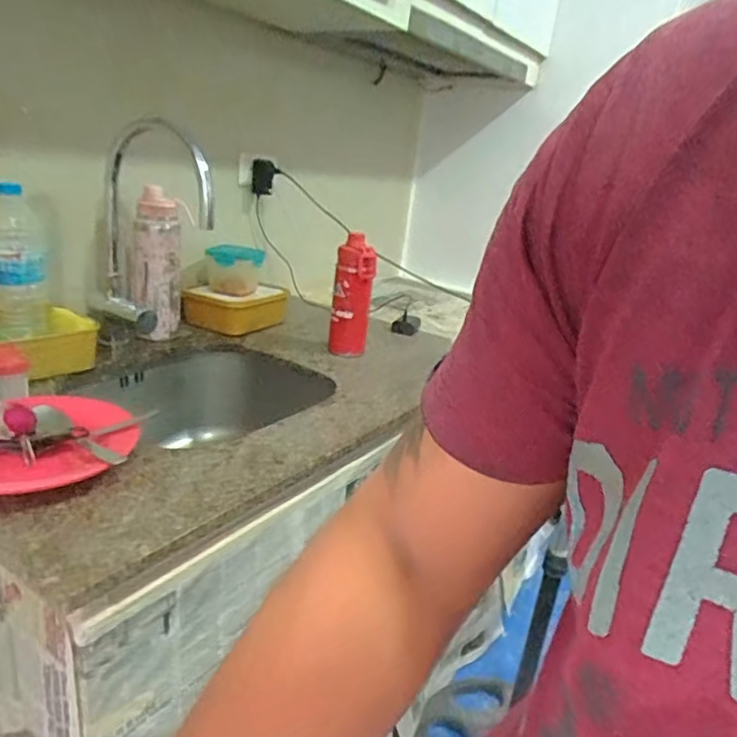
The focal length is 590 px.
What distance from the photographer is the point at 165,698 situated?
638 mm

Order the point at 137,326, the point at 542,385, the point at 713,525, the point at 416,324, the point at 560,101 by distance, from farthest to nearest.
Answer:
1. the point at 560,101
2. the point at 416,324
3. the point at 137,326
4. the point at 542,385
5. the point at 713,525

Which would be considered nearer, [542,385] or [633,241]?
[633,241]

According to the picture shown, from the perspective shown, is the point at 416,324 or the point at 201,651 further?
the point at 416,324

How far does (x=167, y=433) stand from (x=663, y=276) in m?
1.033

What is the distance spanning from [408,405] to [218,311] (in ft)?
1.465

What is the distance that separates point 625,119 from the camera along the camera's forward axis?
206 millimetres

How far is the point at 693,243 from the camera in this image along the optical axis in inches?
7.20

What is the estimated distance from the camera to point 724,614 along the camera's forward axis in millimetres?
177

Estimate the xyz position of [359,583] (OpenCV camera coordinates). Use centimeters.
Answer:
(-0.5, 11.2, 31.0)

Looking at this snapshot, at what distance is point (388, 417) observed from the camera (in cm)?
87.9

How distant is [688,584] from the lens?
0.182m

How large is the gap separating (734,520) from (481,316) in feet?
0.420

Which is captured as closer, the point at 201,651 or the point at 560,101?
the point at 201,651

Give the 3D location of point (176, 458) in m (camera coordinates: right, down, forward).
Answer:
(-0.225, 0.106, 0.698)

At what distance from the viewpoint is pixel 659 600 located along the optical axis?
0.186 metres

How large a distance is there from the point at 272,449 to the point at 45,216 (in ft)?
2.291

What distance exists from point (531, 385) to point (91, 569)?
0.442m

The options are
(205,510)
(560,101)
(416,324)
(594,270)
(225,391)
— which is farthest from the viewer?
(560,101)

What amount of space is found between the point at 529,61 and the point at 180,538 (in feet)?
4.768

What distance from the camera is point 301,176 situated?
1.520 meters

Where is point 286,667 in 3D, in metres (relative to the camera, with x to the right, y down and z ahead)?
(-0.040, 0.145, 0.288)

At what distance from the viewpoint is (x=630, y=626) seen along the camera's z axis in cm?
19.1
